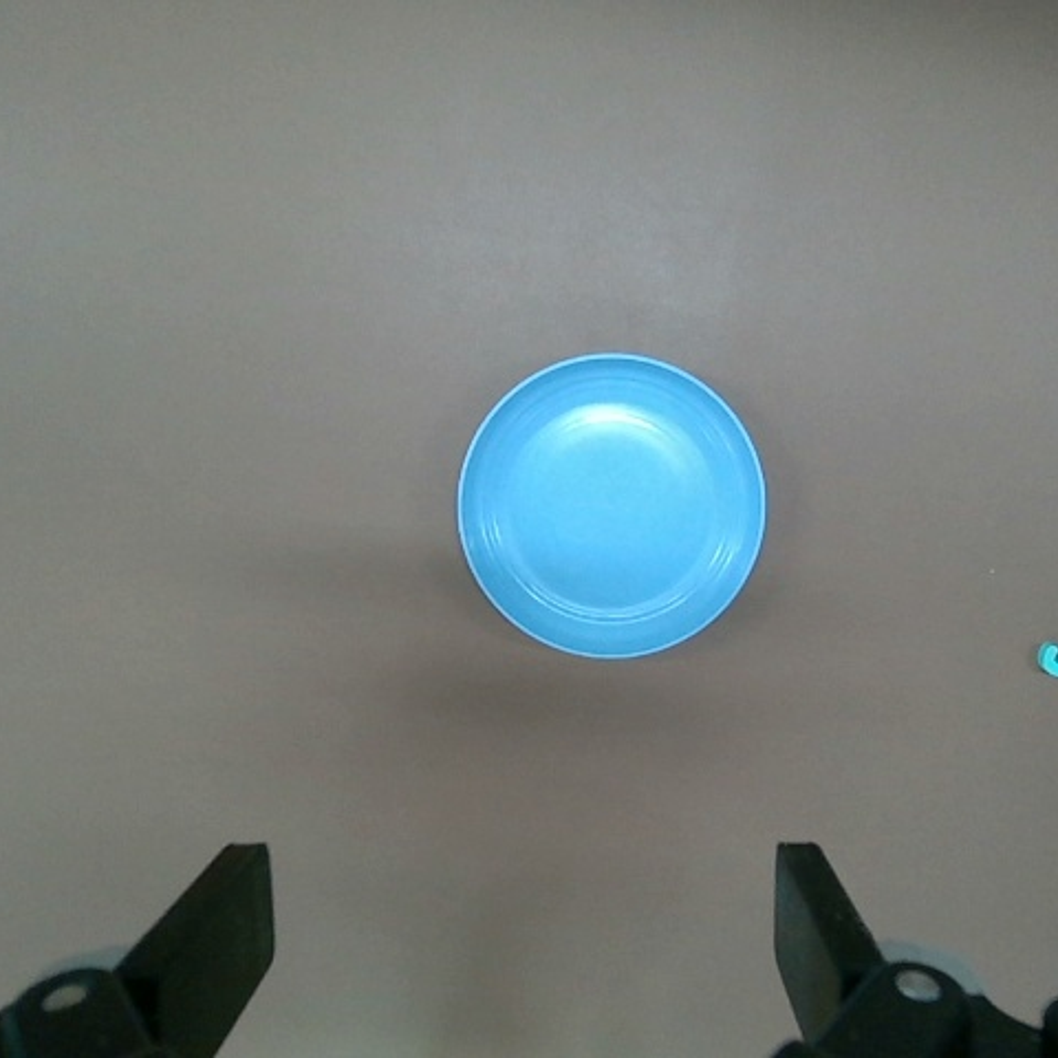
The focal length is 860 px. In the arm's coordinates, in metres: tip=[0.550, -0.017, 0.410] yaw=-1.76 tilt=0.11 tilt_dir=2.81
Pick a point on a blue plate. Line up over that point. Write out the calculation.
Blue plate: pixel (609, 505)
Spot straight below the gripper: (574, 510)
Gap right in the picture: about 0.023 m
Gap up in the picture: about 0.002 m
Picture right, in the arm's axes = (cos(yaw), sin(yaw)) = (cos(-1.76), sin(-1.76)) = (-0.188, -0.982)
Picture up, in the arm's axes = (-sin(yaw), cos(yaw)) = (0.982, -0.188)
Move = gap right * picture right + gap up * picture up = 0.023 * (-0.188, -0.982) + 0.002 * (0.982, -0.188) = (-0.002, -0.023) m
Goal = tip + move = (0.550, -0.017) + (-0.002, -0.023) = (0.548, -0.040) m
Distance to move = sqrt((-0.002)^2 + (-0.023)^2) = 0.023 m
Lined up already (within 0.02 m)? 0.023 >= 0.02, so no
